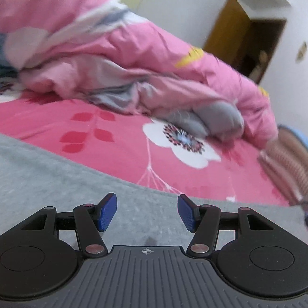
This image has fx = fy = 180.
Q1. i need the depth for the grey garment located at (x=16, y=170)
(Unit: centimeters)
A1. Around 16.6 centimeters

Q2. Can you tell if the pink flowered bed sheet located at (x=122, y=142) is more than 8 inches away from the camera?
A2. Yes

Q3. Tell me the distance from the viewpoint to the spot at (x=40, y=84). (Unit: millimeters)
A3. Around 337 millimeters

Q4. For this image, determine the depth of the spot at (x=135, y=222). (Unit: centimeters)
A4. Around 19.6 centimeters

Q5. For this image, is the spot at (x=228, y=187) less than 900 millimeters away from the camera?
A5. Yes

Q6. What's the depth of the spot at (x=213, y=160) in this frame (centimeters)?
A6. Around 47.2 centimeters

